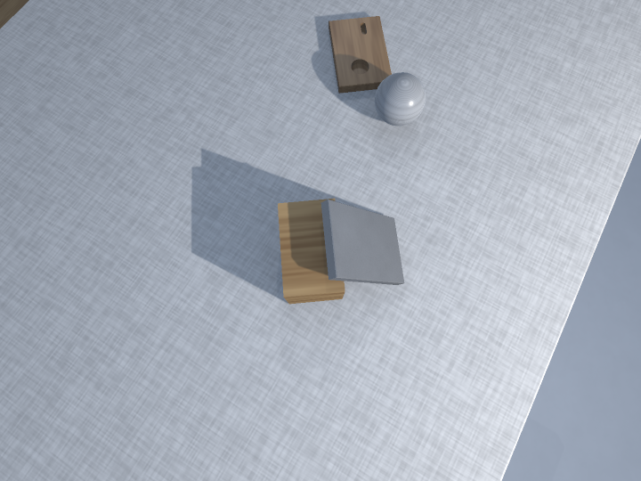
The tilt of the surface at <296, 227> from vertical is 90°.
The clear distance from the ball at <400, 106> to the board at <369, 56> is 1.0 cm.
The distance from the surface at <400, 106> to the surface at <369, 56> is 7.4 cm.
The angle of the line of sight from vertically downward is 16°.
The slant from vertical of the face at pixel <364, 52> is 90°.
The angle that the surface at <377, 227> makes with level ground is 44°.
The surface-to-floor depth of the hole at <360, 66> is 0.5 cm.
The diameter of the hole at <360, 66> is 1.6 cm.
